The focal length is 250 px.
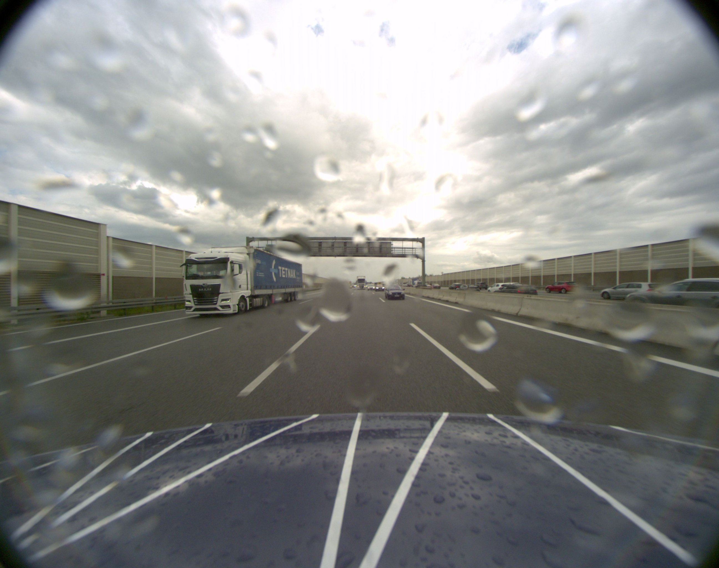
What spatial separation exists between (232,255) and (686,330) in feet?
53.6

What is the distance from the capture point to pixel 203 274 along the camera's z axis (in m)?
14.3

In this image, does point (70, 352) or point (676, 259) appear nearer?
point (70, 352)

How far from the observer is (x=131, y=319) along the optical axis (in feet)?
46.4

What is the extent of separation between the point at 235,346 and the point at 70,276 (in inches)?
552

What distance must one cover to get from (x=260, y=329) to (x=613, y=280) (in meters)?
46.7

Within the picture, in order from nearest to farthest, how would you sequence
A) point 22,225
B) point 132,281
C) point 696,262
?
point 22,225 → point 132,281 → point 696,262

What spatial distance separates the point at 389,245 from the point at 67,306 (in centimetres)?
3245

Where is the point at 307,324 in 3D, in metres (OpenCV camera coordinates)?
(-2.28, 1.59, 10.82)

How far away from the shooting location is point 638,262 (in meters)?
31.9

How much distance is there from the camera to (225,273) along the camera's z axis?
13.1m

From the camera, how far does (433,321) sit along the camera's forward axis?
36.1 ft

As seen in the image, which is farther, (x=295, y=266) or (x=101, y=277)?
(x=295, y=266)

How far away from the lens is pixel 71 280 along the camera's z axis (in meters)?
13.6

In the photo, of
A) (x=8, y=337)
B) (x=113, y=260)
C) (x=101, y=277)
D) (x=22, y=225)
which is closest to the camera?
(x=8, y=337)

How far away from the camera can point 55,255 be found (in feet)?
42.9

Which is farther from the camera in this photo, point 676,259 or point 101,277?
point 676,259

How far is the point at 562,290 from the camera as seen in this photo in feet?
105

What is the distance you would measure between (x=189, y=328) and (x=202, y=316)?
4267mm

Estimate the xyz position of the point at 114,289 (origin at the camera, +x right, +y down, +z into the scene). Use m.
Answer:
(-19.29, 0.18, 19.78)

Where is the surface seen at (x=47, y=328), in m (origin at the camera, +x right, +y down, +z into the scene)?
(-13.87, 1.85, 11.17)

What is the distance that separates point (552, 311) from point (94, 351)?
1446 cm

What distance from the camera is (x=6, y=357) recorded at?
259 inches
